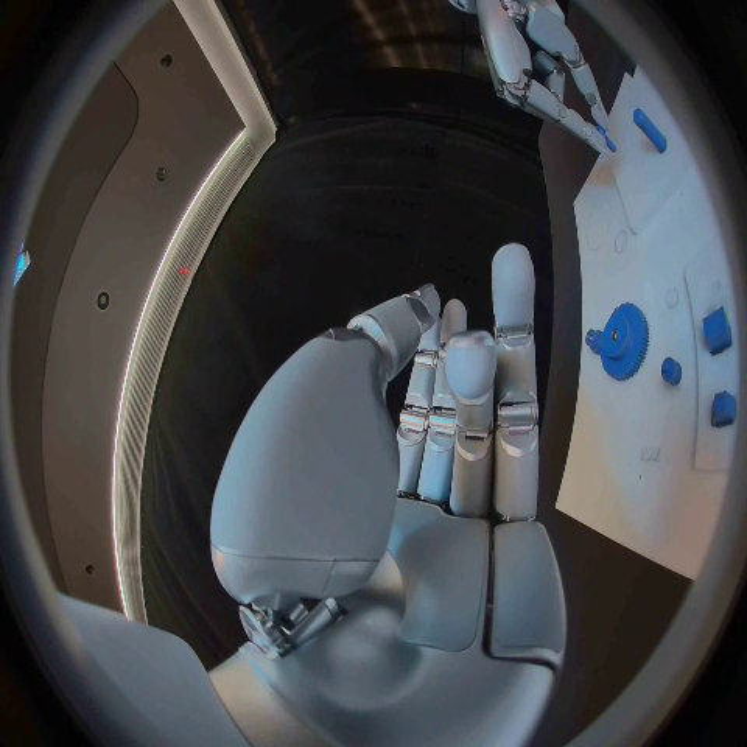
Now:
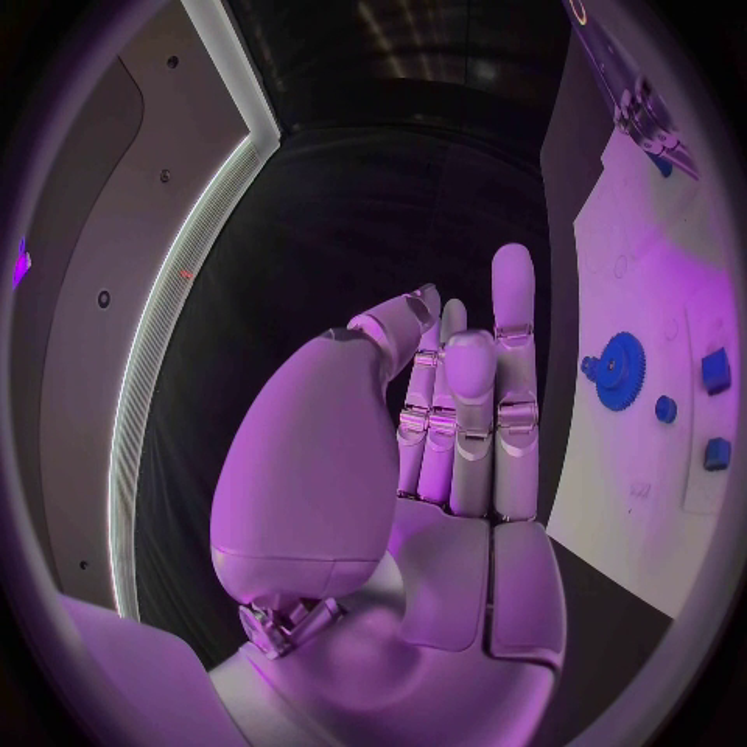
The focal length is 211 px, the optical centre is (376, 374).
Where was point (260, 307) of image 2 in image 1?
[260, 300]
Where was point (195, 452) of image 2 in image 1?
[197, 448]
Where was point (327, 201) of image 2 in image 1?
[325, 192]
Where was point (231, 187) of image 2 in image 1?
[227, 183]
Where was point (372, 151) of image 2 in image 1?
[369, 141]
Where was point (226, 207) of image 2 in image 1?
[223, 203]
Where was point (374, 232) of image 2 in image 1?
[373, 221]
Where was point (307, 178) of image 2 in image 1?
[304, 170]
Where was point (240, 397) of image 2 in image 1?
[242, 391]
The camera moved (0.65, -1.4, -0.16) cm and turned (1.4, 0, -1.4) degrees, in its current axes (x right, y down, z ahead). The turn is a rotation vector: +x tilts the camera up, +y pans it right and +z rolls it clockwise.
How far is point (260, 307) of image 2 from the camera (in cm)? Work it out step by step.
Same point in image 1: (260, 300)
Lens distortion: too large to triangulate
Depth by eye ≈ 68.3 cm
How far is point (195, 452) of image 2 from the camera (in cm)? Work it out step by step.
Same point in image 1: (197, 448)
Lens distortion: too large to triangulate
Depth by eye ≈ 64.3 cm
